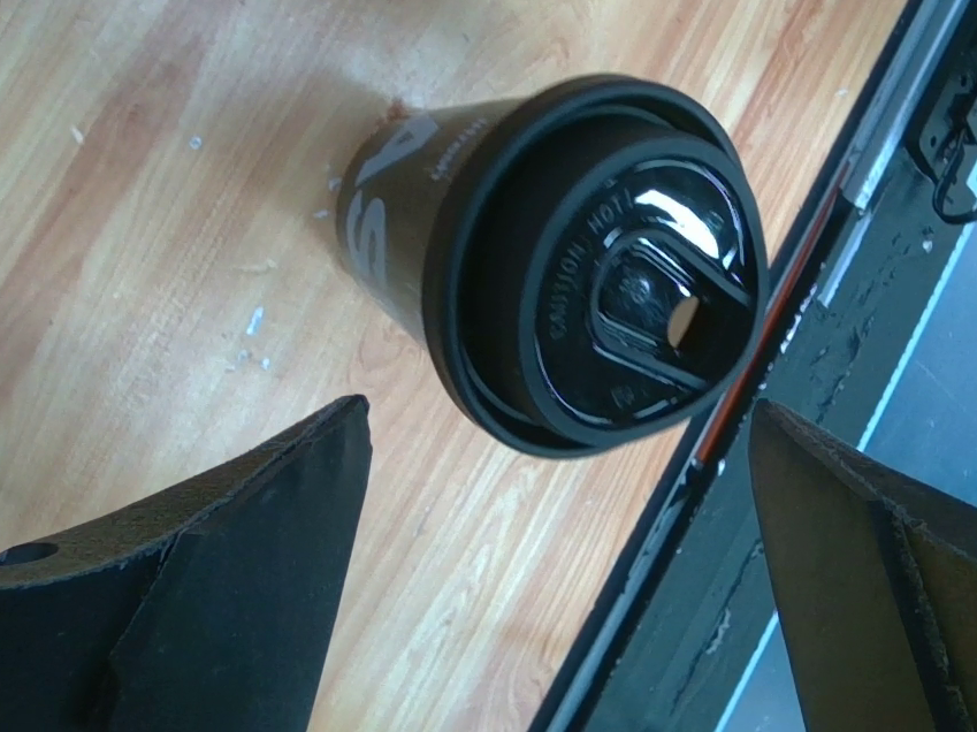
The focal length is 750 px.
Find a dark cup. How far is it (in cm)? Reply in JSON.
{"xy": [548, 223], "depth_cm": 14.3}
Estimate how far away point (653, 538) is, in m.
0.382
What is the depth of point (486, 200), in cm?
14.5
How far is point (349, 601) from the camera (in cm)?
27.2
